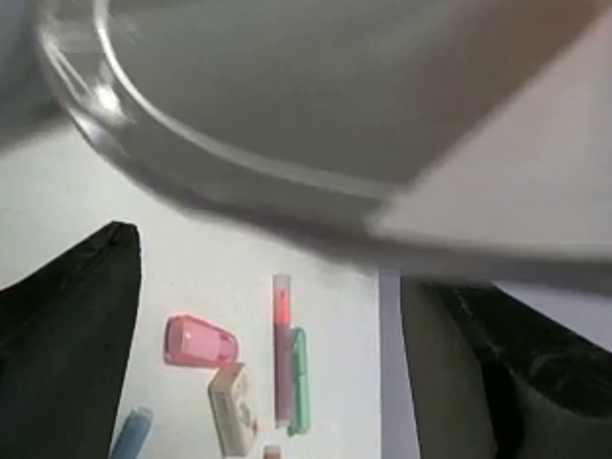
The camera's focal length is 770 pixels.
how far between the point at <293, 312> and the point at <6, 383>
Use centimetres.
roughly 58.9 centimetres

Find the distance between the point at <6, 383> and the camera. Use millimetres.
roughly 84 millimetres

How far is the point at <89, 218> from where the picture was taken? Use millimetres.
roughly 385 millimetres

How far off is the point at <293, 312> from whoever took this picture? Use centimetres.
roughly 67.0 centimetres

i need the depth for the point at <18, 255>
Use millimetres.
roughly 334 millimetres

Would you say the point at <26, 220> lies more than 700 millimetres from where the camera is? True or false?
false

